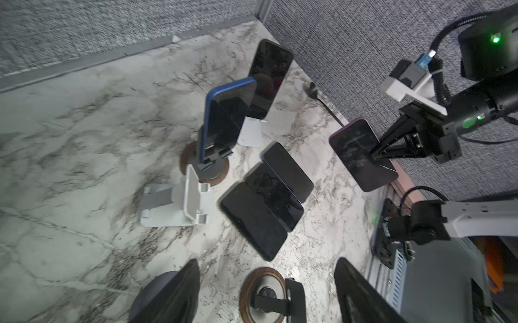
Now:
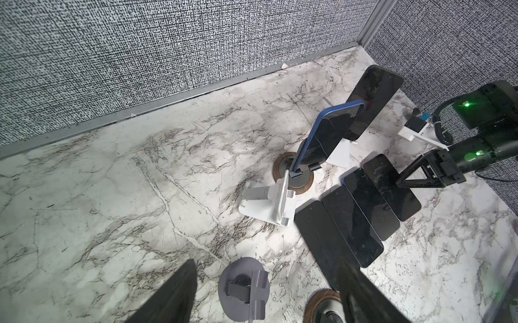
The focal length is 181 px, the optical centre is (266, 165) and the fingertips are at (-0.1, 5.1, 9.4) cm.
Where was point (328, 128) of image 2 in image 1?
[222, 111]
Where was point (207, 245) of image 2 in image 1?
[101, 281]
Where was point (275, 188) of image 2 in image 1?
[179, 188]
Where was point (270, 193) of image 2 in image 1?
[174, 195]
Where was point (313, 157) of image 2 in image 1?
[220, 143]
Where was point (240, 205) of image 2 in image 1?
[141, 217]
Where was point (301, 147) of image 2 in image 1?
[200, 135]
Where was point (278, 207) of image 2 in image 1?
[185, 208]
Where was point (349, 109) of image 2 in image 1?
[240, 88]
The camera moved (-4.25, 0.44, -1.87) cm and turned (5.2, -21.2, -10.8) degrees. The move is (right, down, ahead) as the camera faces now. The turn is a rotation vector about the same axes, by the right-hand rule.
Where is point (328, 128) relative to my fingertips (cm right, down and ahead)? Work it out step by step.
Match in image 1: (222, 111)
Lens distortion: small
With the camera's turn undone = (222, 111) rotated by (-5.2, 21.2, 10.8) degrees = (299, 128)
Disparity in x = 299 − 328 = -29 px
Pixels from centre = 299 − 266 = 33 px
Depth = (focal length × move right − pixels from centre × move ahead) ÷ disparity = (181 × (-4.25) − 33 × (-1.87)) ÷ (-29) = (-769.25 − (-61.71)) ÷ (-29) = -707.54 ÷ (-29) = 24.4 cm
Right of the camera ≈ 8.3 cm
Down from the camera ≈ -4.7 cm
From the fingertips = (right, down, depth) − fingertips = (8.3, -4.7, 24.4) − (-0.1, 5.1, 9.4) = (8.4, -9.8, 15.0) cm
Would the fingertips close on that exact spot? no
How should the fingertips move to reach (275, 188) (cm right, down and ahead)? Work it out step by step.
Match in image 1: (179, 188)
Lens distortion: small
With the camera's turn undone = (179, 188) rotated by (-5.2, 21.2, 10.8) degrees = (247, 192)
Disparity in x = 247 − 275 = -28 px
Pixels from centre = 247 − 266 = -19 px
Depth = (focal length × move right − pixels from centre × move ahead) ÷ disparity = (181 × (-4.25) − (-19) × (-1.87)) ÷ (-28) = (-769.25 − 35.53) ÷ (-28) = -804.78 ÷ (-28) = 28.7 cm
Right of the camera ≈ 1.4 cm
Down from the camera ≈ 3.3 cm
From the fingertips = (right, down, depth) − fingertips = (1.4, 3.3, 28.7) − (-0.1, 5.1, 9.4) = (1.5, -1.8, 19.3) cm
Would the fingertips close on that exact spot? no
